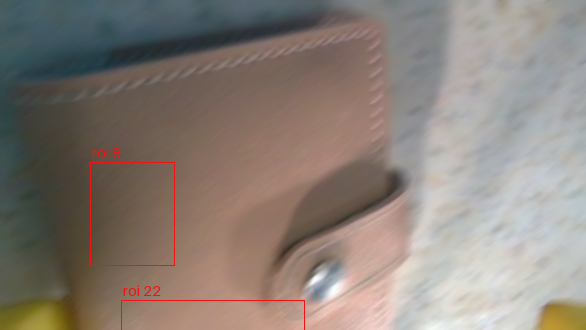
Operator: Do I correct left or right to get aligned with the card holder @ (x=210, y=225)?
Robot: Left.
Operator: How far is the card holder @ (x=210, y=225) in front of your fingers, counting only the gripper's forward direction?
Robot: 0.3 inches.
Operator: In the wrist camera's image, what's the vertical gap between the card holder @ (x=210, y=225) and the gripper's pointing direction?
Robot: 0.7 inches up.
